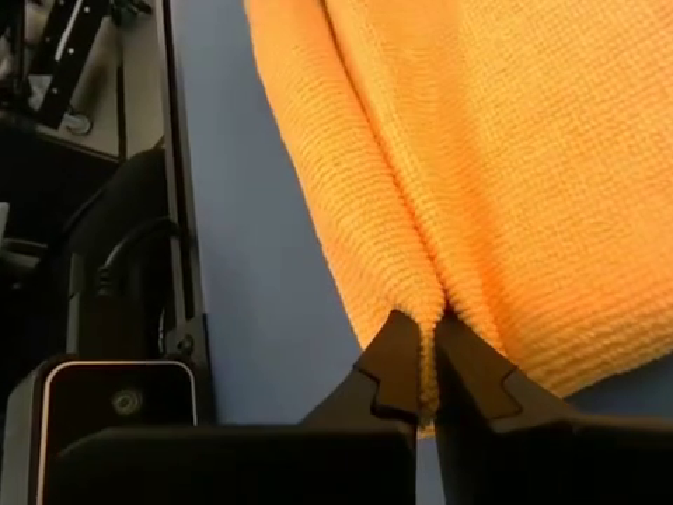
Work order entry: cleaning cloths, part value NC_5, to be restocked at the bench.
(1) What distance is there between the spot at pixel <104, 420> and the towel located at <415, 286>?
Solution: ~9.9 cm
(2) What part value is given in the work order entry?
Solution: The part value given is NC_5.
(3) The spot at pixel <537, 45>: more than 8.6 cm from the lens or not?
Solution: yes
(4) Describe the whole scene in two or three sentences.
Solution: A bright orange cloth with a ribbed texture lies on a blue-grey surface, and a dark gripper holds a fold of it. To the left, past the edge of the surface, there is a dark, cluttered area with black equipment and a cable. A caster wheel is visible near the top left.
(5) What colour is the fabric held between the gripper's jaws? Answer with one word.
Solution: Orange
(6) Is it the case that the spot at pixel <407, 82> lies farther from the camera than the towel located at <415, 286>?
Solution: yes
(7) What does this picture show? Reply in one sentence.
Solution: A dark gripper is pinching the edge of an orange textured cloth on a flat blue-grey surface.
